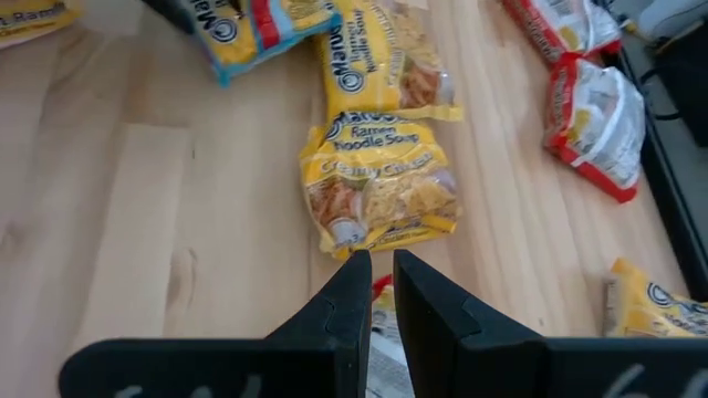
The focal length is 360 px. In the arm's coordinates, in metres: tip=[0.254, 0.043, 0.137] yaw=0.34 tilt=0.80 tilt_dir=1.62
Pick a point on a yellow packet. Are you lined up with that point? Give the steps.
Yellow packet: pixel (377, 177)
Spot straight below the gripper: (304, 313)
Gap right in the image ≈ 0.041 m
Gap up in the image ≈ 0.088 m
Image right, in the arm's axes = (cos(yaw), sin(yaw)) = (cos(0.34), sin(0.34)) = (0.943, 0.333)
Image up, in the arm's axes = (-sin(yaw), cos(yaw)) = (-0.333, 0.943)
Move = gap right * image right + gap up * image up = 0.041 * (0.943, 0.333) + 0.088 * (-0.333, 0.943) = (0.009, 0.097) m
Target = tip + move = (0.254, 0.043) + (0.009, 0.097) = (0.263, 0.140) m
Distance to move = sqrt(0.009^2 + 0.097^2) = 0.097 m
Lined up (within 0.02 m)? 0.097 >= 0.02, so no
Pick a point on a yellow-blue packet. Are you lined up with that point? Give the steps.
Yellow-blue packet: pixel (247, 37)
Spot straight below the gripper: (304, 313)
Gap right in the image ≈ -0.060 m
Gap up in the image ≈ 0.193 m
Image right, in the arm's axes = (cos(yaw), sin(yaw)) = (cos(0.34), sin(0.34)) = (0.943, 0.333)
Image up, in the arm's axes = (-sin(yaw), cos(yaw)) = (-0.333, 0.943)
Move = gap right * image right + gap up * image up = -0.060 * (0.943, 0.333) + 0.193 * (-0.333, 0.943) = (-0.121, 0.162) m
Target = tip + move = (0.254, 0.043) + (-0.121, 0.162) = (0.133, 0.205) m
Distance to move = sqrt((-0.121)^2 + 0.162^2) = 0.202 m
Lined up (within 0.02 m)? 0.202 >= 0.02, so no
